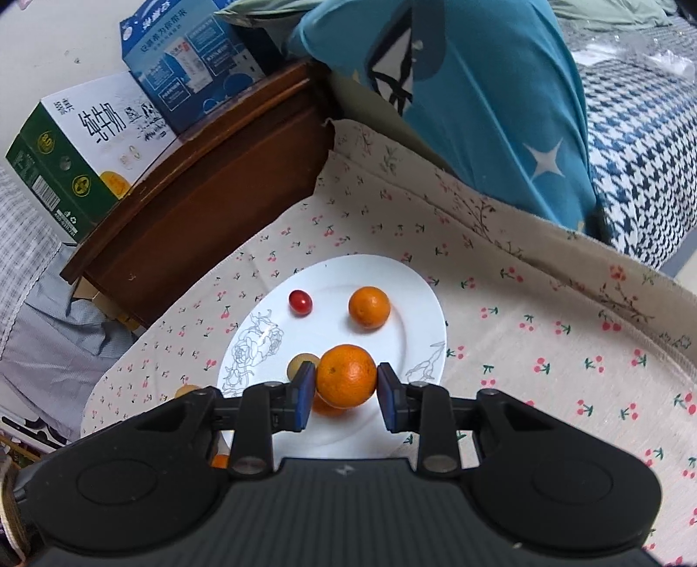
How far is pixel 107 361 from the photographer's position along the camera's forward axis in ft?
1.879

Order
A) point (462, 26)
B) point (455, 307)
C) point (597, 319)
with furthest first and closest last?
point (455, 307) → point (597, 319) → point (462, 26)

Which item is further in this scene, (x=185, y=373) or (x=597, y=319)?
(x=185, y=373)

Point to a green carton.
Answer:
(65,166)

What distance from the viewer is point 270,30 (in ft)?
1.556

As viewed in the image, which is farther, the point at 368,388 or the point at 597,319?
the point at 597,319

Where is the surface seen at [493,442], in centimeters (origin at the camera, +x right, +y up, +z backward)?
(3.6, -3.6, -6.6)

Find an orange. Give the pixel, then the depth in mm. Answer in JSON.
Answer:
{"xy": [346, 376], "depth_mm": 135}

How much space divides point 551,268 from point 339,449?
17.9 cm

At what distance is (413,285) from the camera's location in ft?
0.808

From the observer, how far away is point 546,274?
17.8 cm

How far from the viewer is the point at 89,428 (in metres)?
0.360

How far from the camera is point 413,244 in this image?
0.950 feet

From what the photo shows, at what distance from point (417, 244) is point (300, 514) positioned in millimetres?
266

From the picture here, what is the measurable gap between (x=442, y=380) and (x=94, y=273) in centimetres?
50.3

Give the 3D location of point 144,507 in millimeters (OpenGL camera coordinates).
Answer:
(-34, -37, -38)

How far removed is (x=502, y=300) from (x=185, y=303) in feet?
1.280

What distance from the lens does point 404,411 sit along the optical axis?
98 mm

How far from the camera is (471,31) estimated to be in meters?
0.103
